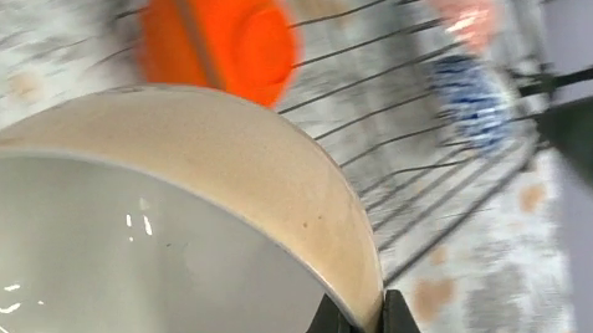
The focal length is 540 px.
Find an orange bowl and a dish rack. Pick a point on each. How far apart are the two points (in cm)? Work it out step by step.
Orange bowl: pixel (219, 41), depth: about 31.5 cm
Dish rack: pixel (358, 100), depth: about 51.9 cm
Offset in the image plane: about 7.6 cm
Depth offset = 51.9 - 31.5 = 20.4 cm
Total distance = sqrt(offset in the image plane^2 + depth offset^2) = sqrt(7.6^2 + 20.4^2) = 21.8 cm
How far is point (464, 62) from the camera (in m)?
0.51
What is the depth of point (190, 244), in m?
0.17
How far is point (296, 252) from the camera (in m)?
0.10
